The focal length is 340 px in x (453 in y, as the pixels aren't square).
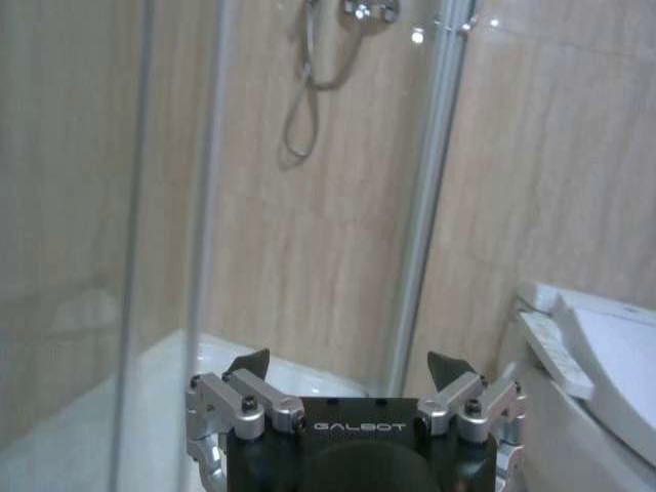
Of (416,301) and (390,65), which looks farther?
(390,65)

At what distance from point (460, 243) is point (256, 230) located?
2.487ft

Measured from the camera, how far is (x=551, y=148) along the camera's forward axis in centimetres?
116.9

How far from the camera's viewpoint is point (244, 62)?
1238mm

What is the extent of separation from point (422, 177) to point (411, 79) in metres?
0.49

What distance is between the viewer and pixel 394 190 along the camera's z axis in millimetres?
1223

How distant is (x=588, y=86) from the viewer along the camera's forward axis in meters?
1.14

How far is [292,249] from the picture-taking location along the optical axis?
4.172 feet

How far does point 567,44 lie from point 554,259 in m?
0.55

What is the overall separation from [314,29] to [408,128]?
0.43m

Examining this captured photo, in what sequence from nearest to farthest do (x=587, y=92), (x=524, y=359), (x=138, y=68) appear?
(x=138, y=68)
(x=524, y=359)
(x=587, y=92)

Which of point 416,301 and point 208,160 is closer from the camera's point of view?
point 208,160

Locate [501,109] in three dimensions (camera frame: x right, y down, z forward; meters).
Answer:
(0.597, -0.372, 1.175)

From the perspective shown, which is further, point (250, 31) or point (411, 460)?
point (250, 31)

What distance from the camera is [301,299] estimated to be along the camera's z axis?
4.200 ft

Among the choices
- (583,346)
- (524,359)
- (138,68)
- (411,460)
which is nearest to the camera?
(411,460)

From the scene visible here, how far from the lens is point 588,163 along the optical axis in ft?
3.81

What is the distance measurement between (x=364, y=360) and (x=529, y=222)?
0.70 metres

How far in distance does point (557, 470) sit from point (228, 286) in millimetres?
1125

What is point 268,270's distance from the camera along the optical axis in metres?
1.28

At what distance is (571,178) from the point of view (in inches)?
46.12

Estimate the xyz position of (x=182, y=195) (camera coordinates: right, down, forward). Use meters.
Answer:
(-0.540, -0.149, 1.215)

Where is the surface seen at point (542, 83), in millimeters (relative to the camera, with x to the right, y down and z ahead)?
(730, -433, 1155)
